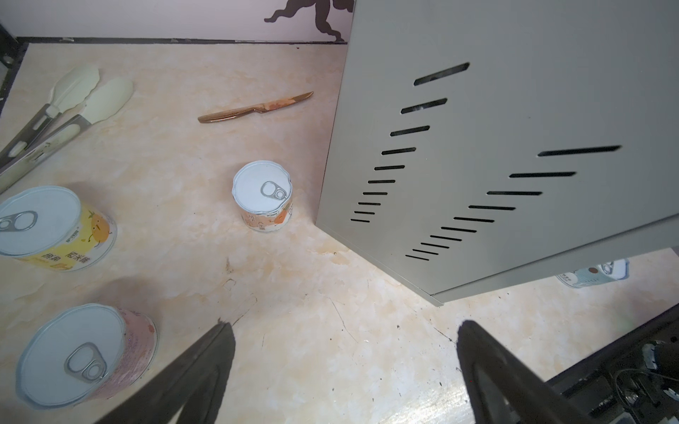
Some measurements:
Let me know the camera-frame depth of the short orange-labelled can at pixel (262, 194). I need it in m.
Somewhere near 0.302 m.
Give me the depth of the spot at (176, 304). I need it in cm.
28.4 cm from the camera.
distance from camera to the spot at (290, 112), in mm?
Looks like 454 mm.
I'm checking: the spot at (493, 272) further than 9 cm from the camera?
yep
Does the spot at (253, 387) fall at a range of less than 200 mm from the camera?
nope
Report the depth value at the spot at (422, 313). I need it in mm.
330 mm from the camera.
